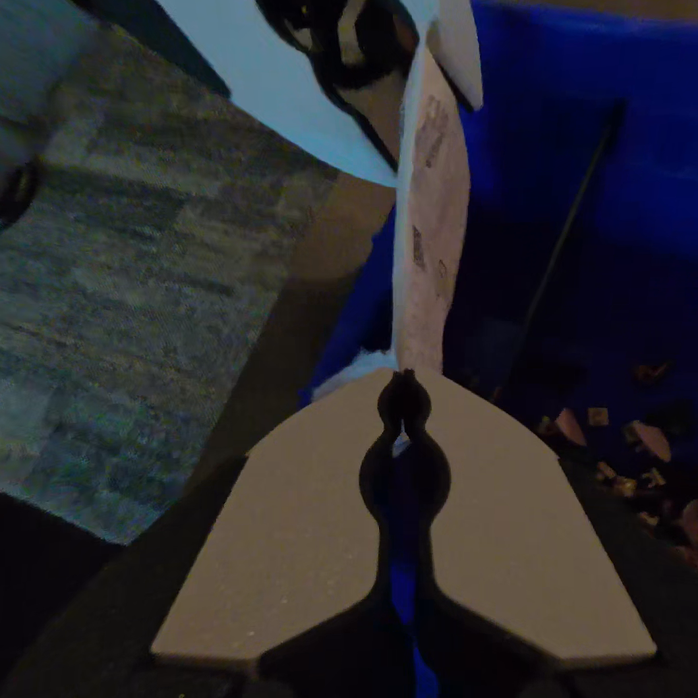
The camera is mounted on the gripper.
Operator: Estimate, in the real 3D scene, the distance from pixel (x=226, y=243) to pixel (x=229, y=350). I need it in inches. Use a full sentence.
Robot: The Euclidean distance from pixel (x=226, y=243) to pixel (x=229, y=350) measures 10.5in.
Operator: At what distance from the camera does pixel (x=547, y=616) appear? I need it in inches. Use a full sentence.
Robot: The camera sees pixel (x=547, y=616) at a depth of 2.4in.
Operator: Find the distance between pixel (x=8, y=633) and the camera. I need it in inches. Use a full sentence.
Robot: From the viewpoint of this photo, pixel (x=8, y=633) is 13.0in away.
Operator: i need the depth for pixel (x=226, y=243)
I need it in inches. Use a full sentence.
Robot: Relative to the camera, pixel (x=226, y=243) sits at a depth of 49.9in.
Operator: What depth would a depth sensor at the camera report for pixel (x=229, y=350)? I need it in inches. Use a full sentence.
Robot: In camera coordinates, pixel (x=229, y=350) has a depth of 44.9in.
Operator: which of pixel (x=581, y=42) and pixel (x=481, y=647) does the camera see from farther away
Use a full sentence.
Robot: When pixel (x=581, y=42) and pixel (x=481, y=647) are compared by camera distance, the farther is pixel (x=581, y=42).
